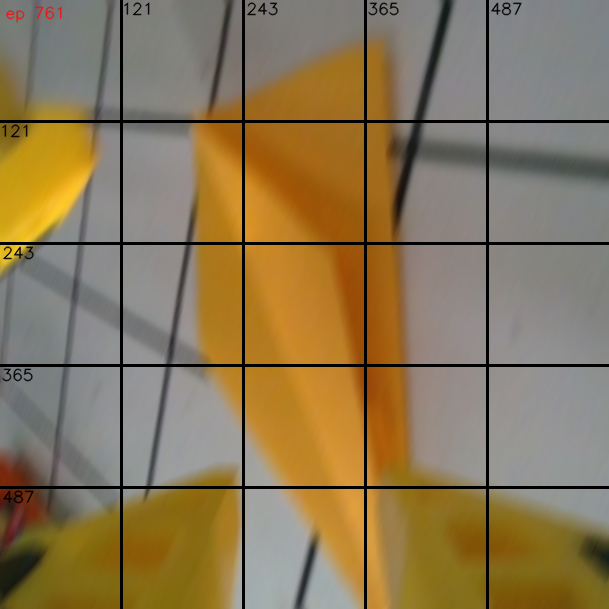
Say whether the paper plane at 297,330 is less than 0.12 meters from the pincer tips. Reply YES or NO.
YES
